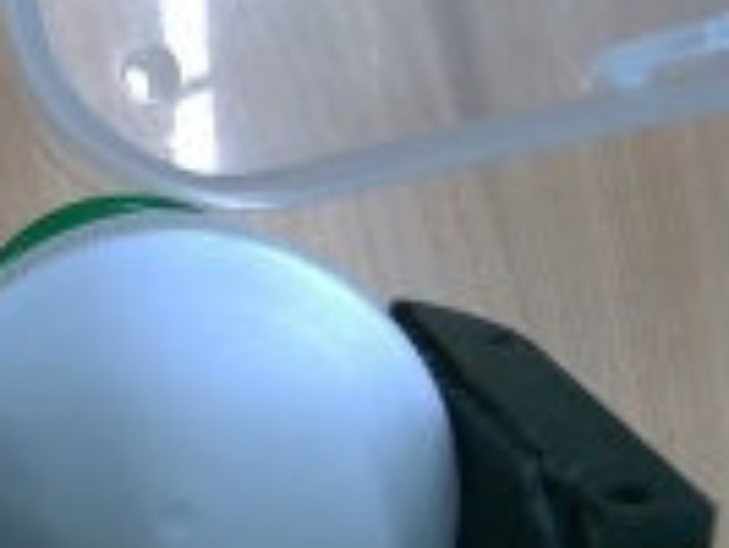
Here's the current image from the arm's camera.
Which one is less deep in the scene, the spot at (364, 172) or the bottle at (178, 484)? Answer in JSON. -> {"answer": "bottle at (178, 484)"}
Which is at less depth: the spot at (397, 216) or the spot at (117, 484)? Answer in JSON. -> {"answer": "spot at (117, 484)"}
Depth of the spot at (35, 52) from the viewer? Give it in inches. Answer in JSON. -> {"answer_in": 10.1}
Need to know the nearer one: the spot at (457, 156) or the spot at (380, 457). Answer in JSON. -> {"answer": "spot at (380, 457)"}
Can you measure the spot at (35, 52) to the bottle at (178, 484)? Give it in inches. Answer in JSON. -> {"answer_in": 7.6}
